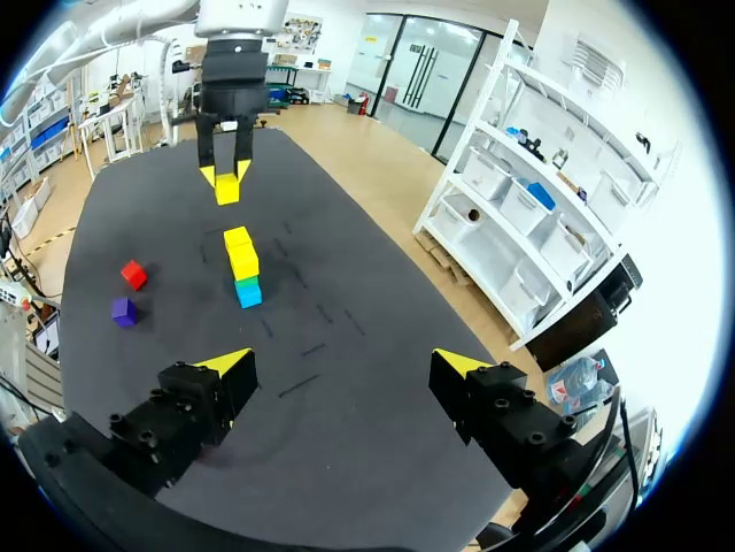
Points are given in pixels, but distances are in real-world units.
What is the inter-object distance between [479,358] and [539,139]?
147.2 centimetres

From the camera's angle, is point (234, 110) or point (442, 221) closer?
point (234, 110)

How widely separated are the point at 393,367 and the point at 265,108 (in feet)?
1.16

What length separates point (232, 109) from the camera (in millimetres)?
165

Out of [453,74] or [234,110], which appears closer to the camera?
[234,110]

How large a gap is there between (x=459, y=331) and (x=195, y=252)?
1.559 ft

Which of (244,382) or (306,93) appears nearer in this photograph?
(244,382)

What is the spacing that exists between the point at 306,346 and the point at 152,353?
22.1 centimetres

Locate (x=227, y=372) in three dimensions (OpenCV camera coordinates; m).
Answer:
(-0.049, 0.041, 0.081)

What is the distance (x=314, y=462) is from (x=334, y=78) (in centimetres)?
471.4

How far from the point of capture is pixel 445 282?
1.53m

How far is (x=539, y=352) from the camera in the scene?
1243 millimetres

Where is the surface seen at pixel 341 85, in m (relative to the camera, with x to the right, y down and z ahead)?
(-0.187, -3.306, 3.502)

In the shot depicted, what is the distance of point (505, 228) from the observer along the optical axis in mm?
1172

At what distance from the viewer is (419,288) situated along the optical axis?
0.43 metres

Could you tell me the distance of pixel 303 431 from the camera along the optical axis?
9.20 inches

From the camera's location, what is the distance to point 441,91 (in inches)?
98.83

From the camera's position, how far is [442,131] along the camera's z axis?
2.81m

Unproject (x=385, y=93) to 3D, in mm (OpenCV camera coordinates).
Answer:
(541, -2827, 3182)

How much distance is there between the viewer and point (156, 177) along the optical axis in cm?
44.1

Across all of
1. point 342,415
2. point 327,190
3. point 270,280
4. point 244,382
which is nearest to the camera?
point 244,382

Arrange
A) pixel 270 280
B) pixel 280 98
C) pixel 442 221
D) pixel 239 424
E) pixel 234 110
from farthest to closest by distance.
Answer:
pixel 280 98
pixel 442 221
pixel 270 280
pixel 239 424
pixel 234 110

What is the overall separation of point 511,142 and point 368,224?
116.8cm
